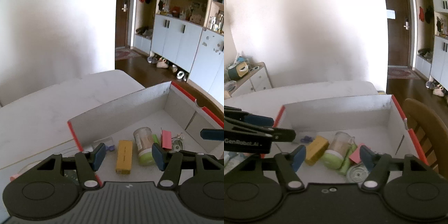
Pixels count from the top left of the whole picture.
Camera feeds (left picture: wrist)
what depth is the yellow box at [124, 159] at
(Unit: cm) 25 cm
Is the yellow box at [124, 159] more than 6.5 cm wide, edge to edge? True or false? false
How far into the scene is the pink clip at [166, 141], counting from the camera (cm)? 28 cm
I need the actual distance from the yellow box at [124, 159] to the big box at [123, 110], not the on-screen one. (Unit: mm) 108 mm
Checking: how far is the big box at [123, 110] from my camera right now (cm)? 29 cm
